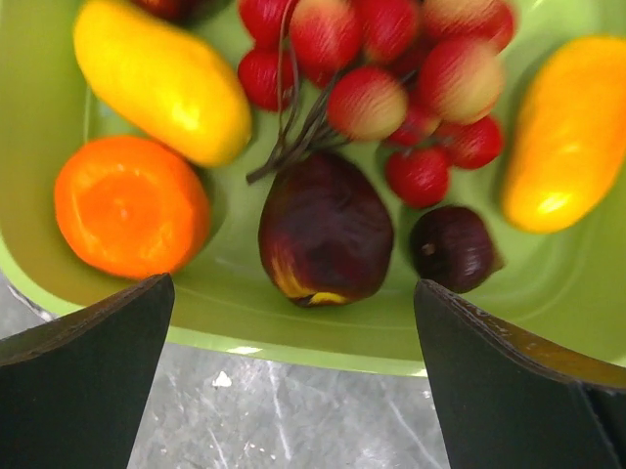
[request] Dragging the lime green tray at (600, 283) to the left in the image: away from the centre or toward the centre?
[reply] toward the centre
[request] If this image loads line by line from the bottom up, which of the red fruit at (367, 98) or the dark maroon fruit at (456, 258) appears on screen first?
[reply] the dark maroon fruit
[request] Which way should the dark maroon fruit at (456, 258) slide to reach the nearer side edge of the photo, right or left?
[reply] right
